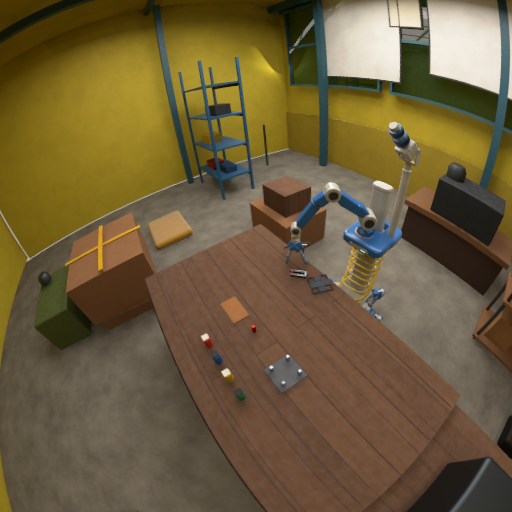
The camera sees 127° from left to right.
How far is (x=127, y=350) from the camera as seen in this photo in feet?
6.515

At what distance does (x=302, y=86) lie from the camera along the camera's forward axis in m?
4.523

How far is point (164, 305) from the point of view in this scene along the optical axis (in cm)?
147.2

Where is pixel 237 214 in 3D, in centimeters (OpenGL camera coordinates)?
(-29.4, 66.0, -363.6)

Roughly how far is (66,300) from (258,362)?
2184 millimetres

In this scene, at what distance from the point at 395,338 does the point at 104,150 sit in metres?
5.327

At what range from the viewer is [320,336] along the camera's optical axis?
1202 millimetres

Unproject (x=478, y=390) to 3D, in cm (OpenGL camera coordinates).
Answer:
(207.3, -125.3, -116.3)

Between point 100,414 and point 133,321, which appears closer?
point 100,414

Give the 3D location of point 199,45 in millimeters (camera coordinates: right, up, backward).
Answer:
(-1195, 4451, -3355)

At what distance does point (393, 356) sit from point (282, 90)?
20.640 feet

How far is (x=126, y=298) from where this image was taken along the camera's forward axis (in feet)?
6.876

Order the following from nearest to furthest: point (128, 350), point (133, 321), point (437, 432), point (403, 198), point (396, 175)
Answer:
point (437, 432) < point (403, 198) < point (128, 350) < point (133, 321) < point (396, 175)

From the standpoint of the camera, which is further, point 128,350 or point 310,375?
point 128,350

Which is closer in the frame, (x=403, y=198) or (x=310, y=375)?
(x=310, y=375)

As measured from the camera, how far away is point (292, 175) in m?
4.614

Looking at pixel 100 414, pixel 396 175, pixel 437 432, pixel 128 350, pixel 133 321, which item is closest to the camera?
pixel 437 432

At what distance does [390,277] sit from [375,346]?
5.118 feet

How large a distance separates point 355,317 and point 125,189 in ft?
16.389

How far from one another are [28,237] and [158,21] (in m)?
5.211

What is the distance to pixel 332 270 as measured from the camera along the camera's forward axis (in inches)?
100.26

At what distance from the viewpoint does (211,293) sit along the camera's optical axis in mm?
1518

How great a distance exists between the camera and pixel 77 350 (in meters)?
1.961
